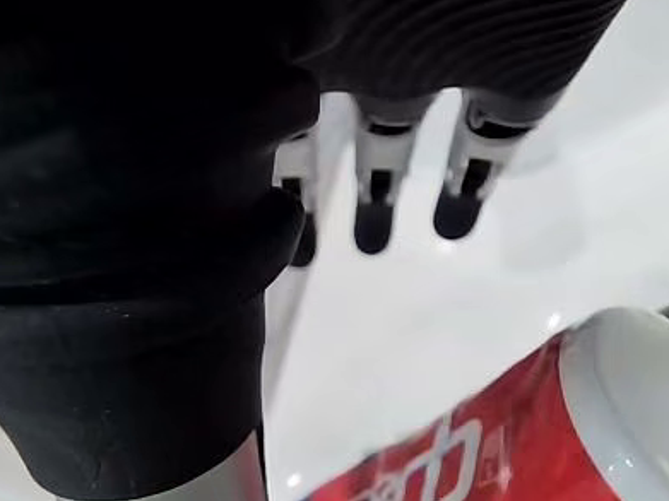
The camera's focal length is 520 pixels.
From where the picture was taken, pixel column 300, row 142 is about 4.6 in away.
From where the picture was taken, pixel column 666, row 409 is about 4.1 in away.
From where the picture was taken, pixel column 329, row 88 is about 3.6 in away.
